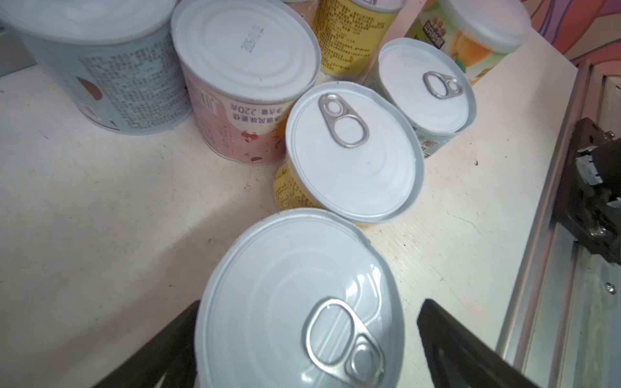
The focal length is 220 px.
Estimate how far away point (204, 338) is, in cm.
6.6
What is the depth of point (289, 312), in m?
0.08
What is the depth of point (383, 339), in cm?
8.2
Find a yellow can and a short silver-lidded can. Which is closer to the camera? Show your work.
Yellow can: at (352, 23), depth ≈ 16.6 cm
Short silver-lidded can: at (415, 76), depth ≈ 14.4 cm
Depths: 14.4 < 16.6
Answer: short silver-lidded can
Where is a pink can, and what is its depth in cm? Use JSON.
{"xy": [246, 46], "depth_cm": 11.3}
